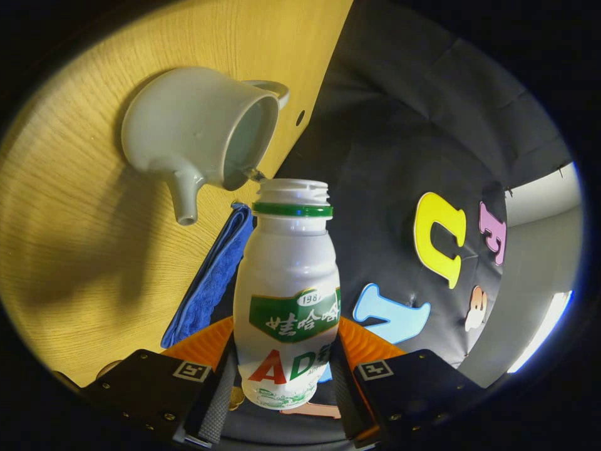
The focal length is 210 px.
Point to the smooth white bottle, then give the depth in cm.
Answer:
(287, 294), 7.8 cm

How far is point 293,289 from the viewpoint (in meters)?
0.079

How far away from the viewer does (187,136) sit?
0.059 metres

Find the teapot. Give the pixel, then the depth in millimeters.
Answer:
(193, 134), 58 millimeters

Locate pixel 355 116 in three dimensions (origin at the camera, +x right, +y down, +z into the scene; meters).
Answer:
(0.179, -0.385, 0.521)

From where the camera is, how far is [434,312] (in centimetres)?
45.5

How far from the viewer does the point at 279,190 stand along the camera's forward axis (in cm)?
8.4

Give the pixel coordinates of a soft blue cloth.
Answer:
[209,282]

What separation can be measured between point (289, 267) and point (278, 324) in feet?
0.100

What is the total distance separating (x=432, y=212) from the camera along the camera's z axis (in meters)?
0.528

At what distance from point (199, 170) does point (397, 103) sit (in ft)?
2.394

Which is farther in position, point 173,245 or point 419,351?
point 173,245

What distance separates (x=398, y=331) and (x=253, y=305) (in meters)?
0.528

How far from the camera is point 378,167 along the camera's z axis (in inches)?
21.95

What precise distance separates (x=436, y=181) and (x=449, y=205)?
0.100 metres

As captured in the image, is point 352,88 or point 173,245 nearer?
point 173,245

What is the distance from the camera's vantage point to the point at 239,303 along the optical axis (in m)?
0.085

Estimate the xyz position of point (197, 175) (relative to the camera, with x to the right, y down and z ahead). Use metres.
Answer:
(-0.040, -0.022, 0.068)

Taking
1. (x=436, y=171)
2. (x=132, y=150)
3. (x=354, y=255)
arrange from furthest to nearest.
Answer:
(x=436, y=171) > (x=354, y=255) > (x=132, y=150)

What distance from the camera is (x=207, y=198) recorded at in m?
0.220
